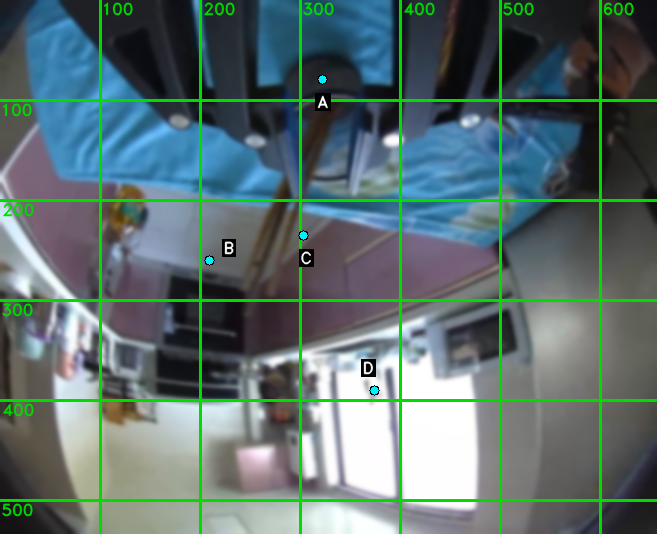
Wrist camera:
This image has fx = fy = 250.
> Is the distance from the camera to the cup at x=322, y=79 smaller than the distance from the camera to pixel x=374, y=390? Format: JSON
{"estimate": true}
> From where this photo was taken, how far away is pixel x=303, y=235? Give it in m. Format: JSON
{"estimate_m": 1.8}
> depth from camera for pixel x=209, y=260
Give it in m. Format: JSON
{"estimate_m": 2.0}
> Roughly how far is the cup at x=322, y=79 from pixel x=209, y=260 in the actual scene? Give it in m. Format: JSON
{"estimate_m": 2.1}
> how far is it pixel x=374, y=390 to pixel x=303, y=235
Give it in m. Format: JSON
{"estimate_m": 1.2}
